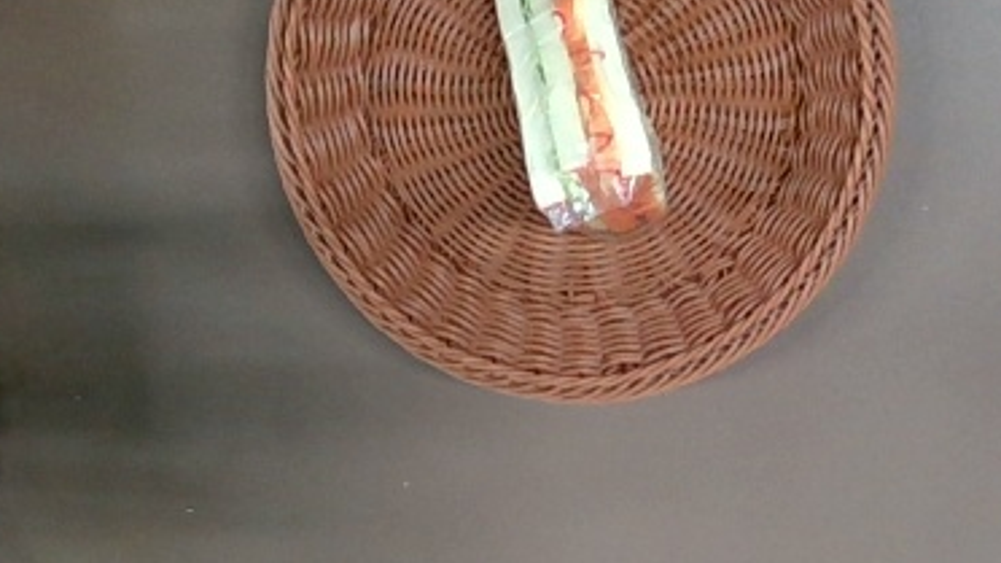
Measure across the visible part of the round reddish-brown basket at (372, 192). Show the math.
True span ~ 29.2 cm
Opposite edges: (265, 79), (894, 79)
Span in the image = 894 - 265 = 629 px
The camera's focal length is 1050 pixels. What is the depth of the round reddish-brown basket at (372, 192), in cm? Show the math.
Distance from the camera = focal length * true span / span in the image = 1050 * 29.2 / 629 = 48.7 cm
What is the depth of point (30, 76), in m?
0.550
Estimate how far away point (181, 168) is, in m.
0.561
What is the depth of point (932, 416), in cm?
57.8
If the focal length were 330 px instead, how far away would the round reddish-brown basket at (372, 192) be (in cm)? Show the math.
Distance from the camera = focal length * true span / span in the image = 330 * 29.2 / 629 = 15.3 cm
